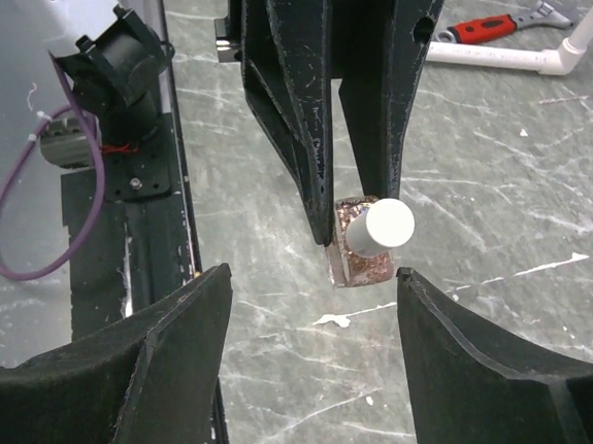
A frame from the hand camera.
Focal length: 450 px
### Range to the white pipe at pixel (523, 59) (m)? Just the number.
0.601

### What's the as-the-crow-flies distance from the spot at (309, 64) to the white pipe at pixel (523, 59) (m)? Just the number.
0.580

### how far away is the spot at (309, 64) from the camera in this shot
(Unit: m) Just the number.
0.147

### Estimate the distance that separates the spot at (10, 298) and the spot at (28, 66). (Unit: m) Just the number.
0.304

